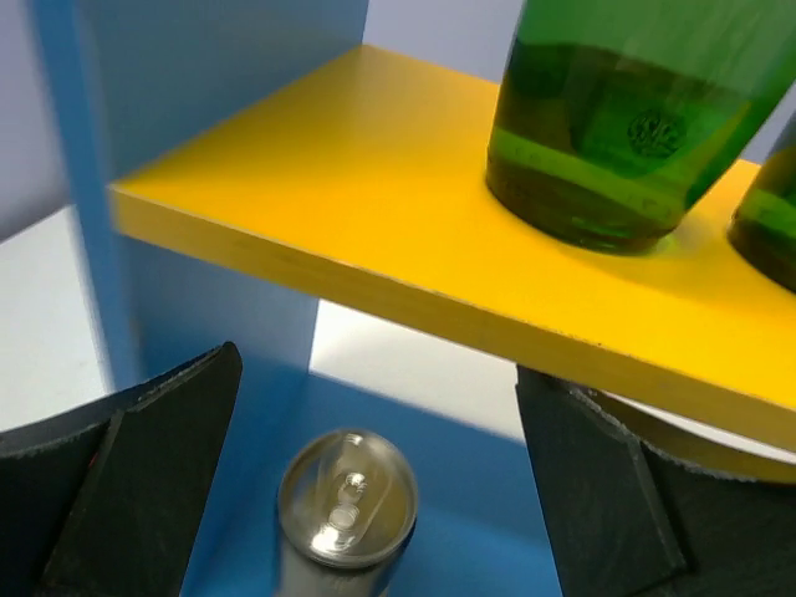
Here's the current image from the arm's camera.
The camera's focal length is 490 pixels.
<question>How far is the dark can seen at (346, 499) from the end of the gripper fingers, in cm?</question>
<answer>6.7</answer>
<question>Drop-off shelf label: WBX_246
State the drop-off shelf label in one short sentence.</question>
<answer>The drop-off shelf label is WBX_246.</answer>
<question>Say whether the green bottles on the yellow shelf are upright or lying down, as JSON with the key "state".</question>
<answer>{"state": "upright"}</answer>
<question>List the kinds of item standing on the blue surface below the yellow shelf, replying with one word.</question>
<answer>Can</answer>
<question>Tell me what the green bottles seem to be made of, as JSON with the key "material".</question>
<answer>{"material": "glass"}</answer>
